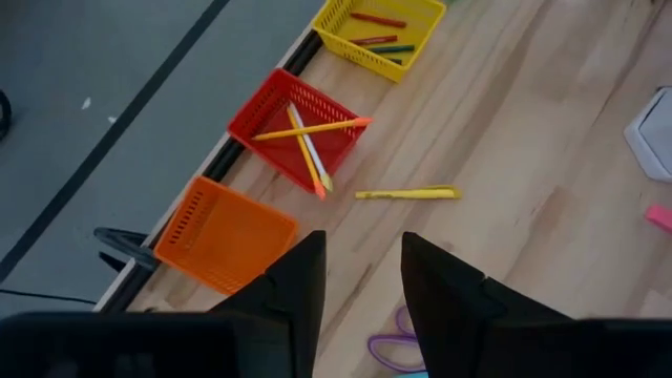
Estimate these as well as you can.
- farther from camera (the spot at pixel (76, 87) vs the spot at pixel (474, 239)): the spot at pixel (76, 87)
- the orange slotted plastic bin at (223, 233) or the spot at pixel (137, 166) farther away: the spot at pixel (137, 166)
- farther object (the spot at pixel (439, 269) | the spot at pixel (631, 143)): the spot at pixel (631, 143)
